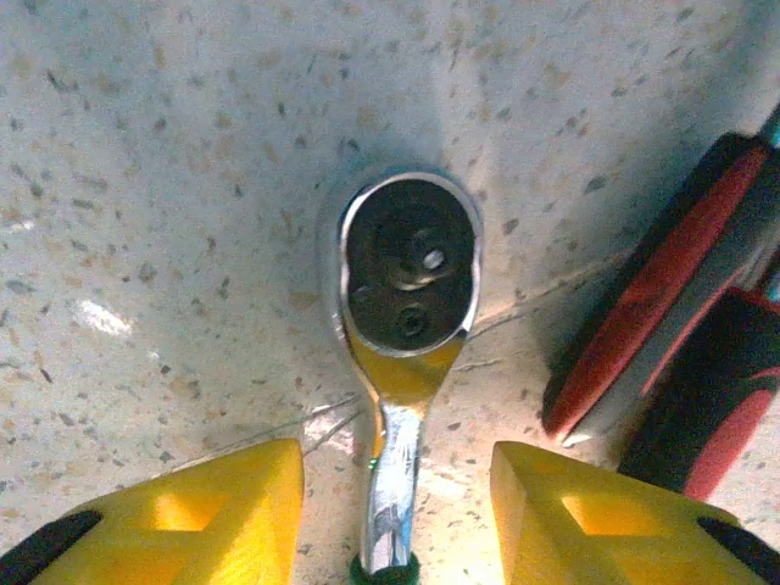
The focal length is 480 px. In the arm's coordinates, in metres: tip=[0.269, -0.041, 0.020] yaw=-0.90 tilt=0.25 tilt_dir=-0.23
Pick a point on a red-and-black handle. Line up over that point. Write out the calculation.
Red-and-black handle: pixel (713, 401)
Going straight down, the gripper lands at: (393, 457)
Offset right in the image ≈ 0.065 m
Offset up in the image ≈ 0.010 m
Image right, in the arm's axes = (cos(yaw), sin(yaw)) = (cos(-0.90), sin(-0.90)) = (0.622, -0.783)
Image up, in the arm's axes = (-sin(yaw), cos(yaw)) = (0.783, 0.622)
Move = offset right * image right + offset up * image up = 0.065 * (0.622, -0.783) + 0.010 * (0.783, 0.622) = (0.048, -0.045) m
Target = tip + move = (0.269, -0.041) + (0.048, -0.045) = (0.317, -0.086) m
Distance to move = sqrt(0.048^2 + (-0.045)^2) = 0.066 m
Already lined up (within 0.02 m)? 0.066 >= 0.02, so no
